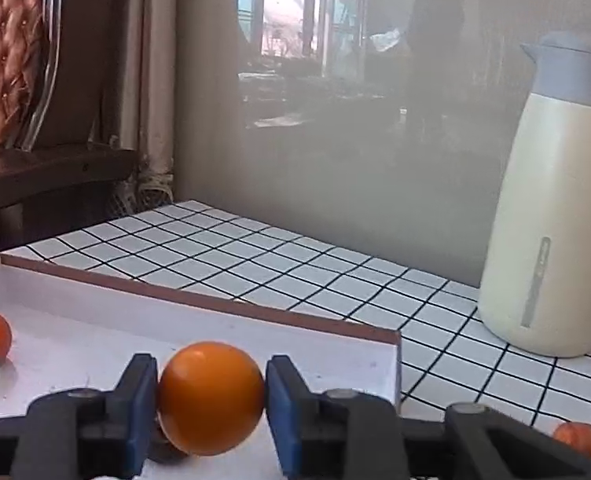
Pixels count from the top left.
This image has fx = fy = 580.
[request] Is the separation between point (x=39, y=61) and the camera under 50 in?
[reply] yes
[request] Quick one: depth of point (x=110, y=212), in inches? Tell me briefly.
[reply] Measured from the camera, point (x=110, y=212) is 32.1 in away.
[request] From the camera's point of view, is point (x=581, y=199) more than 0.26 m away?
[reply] yes
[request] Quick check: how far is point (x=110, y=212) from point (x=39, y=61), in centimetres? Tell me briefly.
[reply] Straight-line distance, point (x=110, y=212) to point (x=39, y=61): 24.1 cm.
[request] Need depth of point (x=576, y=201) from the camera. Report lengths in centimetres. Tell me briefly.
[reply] From the lens, point (x=576, y=201) is about 43.9 cm away.
